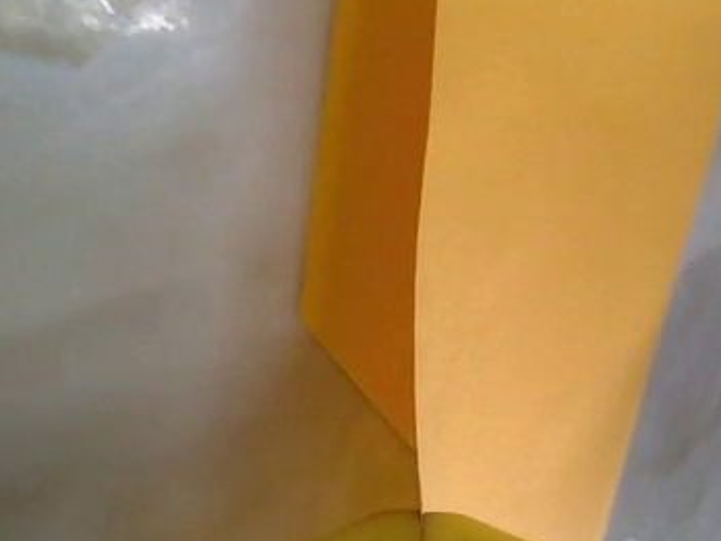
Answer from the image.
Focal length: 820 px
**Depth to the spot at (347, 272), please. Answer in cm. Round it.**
10 cm

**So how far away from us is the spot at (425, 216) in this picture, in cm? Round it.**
11 cm

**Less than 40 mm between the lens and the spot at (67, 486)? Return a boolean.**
false

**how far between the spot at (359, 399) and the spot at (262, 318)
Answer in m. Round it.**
0.02 m

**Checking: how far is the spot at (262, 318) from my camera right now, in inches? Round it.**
4 in

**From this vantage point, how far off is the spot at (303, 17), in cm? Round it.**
8 cm

